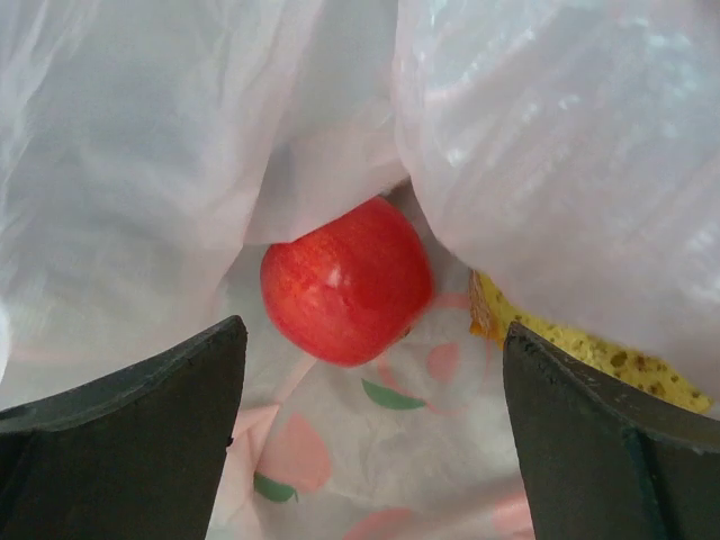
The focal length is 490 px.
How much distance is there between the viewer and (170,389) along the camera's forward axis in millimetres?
100

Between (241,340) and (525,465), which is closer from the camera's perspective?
(525,465)

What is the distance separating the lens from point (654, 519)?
6.0cm

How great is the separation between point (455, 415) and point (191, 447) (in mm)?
155

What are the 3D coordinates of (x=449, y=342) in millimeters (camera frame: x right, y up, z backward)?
(45, -36, -241)

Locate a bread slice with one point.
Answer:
(594,354)

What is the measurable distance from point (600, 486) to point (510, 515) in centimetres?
16.4

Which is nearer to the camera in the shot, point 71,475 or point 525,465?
point 71,475

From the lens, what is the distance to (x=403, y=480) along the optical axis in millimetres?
246

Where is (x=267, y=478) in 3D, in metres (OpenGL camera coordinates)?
(-0.054, -0.123, -0.289)

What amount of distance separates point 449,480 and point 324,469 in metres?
0.073

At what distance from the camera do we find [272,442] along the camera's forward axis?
0.289 metres

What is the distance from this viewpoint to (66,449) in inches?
2.74

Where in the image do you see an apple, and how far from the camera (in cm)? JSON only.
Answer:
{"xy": [347, 281], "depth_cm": 20.2}

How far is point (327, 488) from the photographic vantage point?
267mm

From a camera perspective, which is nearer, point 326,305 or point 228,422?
point 228,422

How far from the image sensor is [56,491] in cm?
6.8

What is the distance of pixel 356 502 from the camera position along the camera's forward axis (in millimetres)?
258
